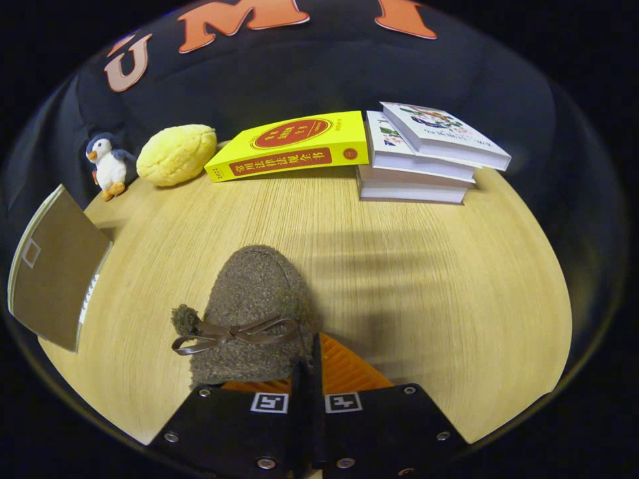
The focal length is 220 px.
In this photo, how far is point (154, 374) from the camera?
0.444 ft

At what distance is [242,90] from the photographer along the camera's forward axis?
41.0 centimetres

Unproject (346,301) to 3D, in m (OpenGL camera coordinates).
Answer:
(0.024, -0.063, -0.187)

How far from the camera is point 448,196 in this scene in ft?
0.838

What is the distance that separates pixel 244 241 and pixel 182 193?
211mm

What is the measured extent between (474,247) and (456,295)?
7.9 centimetres

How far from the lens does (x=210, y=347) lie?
0.351 ft

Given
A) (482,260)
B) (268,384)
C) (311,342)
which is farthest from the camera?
(482,260)

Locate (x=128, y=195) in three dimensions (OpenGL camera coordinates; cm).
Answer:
(-46.7, 13.2, -37.5)

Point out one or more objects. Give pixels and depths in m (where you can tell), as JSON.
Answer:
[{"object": "plush penguin", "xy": [106, 165]}, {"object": "fuzzy brown shoe", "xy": [252, 313], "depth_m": 0.133}, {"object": "yellow book", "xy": [292, 146], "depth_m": 0.276}, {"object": "storage box", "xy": [56, 269]}, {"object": "bun-shaped cushion", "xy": [176, 154], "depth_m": 0.296}]

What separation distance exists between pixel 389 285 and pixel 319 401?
147 mm

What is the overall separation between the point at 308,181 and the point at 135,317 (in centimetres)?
32.2

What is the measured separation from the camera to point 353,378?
0.085m

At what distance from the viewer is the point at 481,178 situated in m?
0.308

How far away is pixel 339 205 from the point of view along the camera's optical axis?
0.268m

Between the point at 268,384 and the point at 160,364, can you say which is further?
the point at 160,364

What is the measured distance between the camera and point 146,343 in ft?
0.525

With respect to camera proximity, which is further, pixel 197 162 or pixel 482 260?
pixel 197 162
